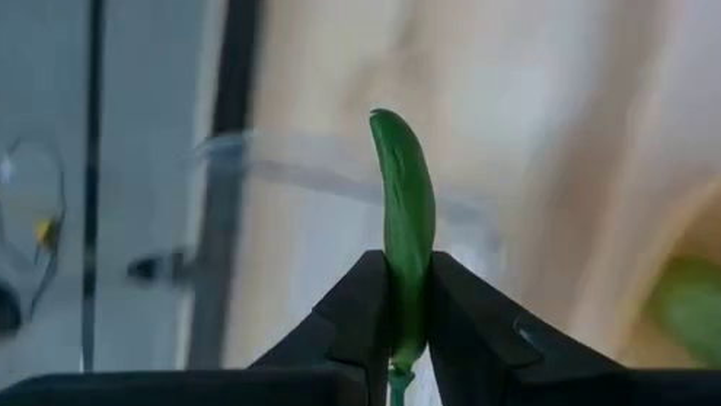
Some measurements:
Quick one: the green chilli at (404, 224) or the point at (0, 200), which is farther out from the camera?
The more distant is the point at (0, 200).
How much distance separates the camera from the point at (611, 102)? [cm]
23.0 centimeters, roughly.
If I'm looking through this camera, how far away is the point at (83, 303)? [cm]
Depth: 186.9 centimeters.
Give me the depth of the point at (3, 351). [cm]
Estimated at 219.5 centimeters.
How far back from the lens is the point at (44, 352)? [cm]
204.5 centimeters or so.
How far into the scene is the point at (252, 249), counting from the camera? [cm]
Maybe 33.7 centimeters.
